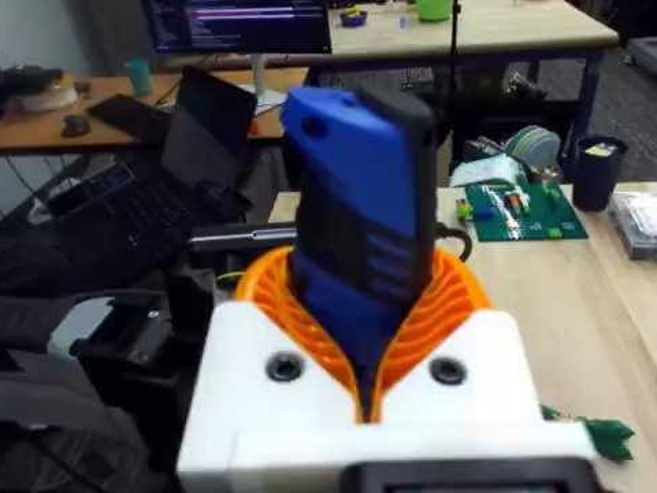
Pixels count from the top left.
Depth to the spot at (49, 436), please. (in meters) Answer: The camera is 1.619 meters from the spot at (49, 436).
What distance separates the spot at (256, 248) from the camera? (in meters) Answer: It's 0.278 meters away.
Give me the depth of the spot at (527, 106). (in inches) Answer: The camera is 97.1 inches from the spot at (527, 106).
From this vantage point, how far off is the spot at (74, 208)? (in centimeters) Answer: Roughly 99.3 centimeters from the viewpoint.
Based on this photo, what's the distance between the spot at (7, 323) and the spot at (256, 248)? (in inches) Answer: Approximately 9.5 inches.
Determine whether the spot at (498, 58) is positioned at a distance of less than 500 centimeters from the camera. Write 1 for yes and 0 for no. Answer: 1
